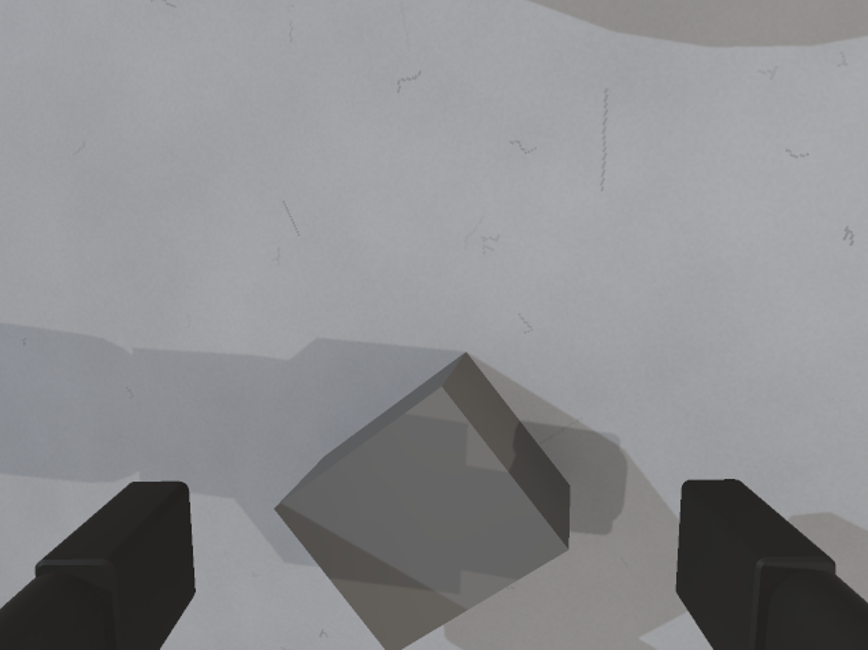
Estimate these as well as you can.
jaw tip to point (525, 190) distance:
65 mm
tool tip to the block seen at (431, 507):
5 mm
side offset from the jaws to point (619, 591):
right by 38 mm
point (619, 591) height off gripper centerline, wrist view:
down by 22 mm
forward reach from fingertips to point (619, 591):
20 mm
